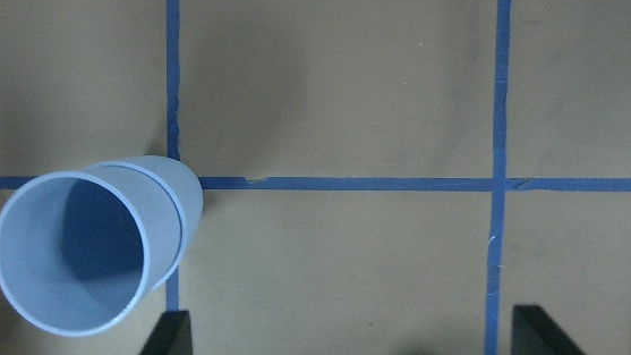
Input: Which way must you shift to be aligned with the cup at (86, 239): left or right?
[A] left [B] right
Output: [A] left
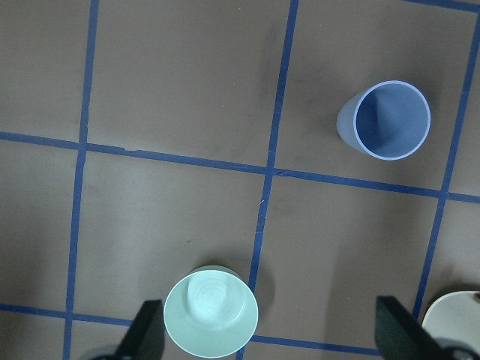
Input: Which way must you shift to be aligned with the cup at (384, 121): left or right?
[A] right [B] left
Output: [A] right
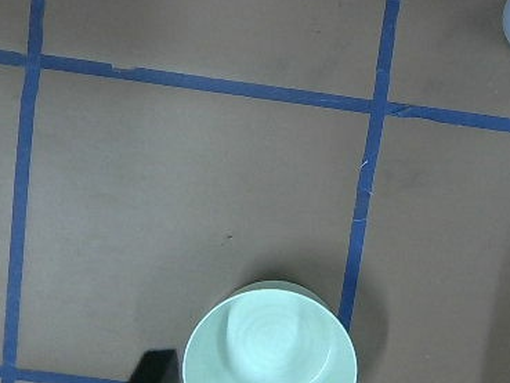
Input: Which way must you shift to be aligned with the cup at (270, 362): left or right?
[A] left [B] right
Output: [A] left
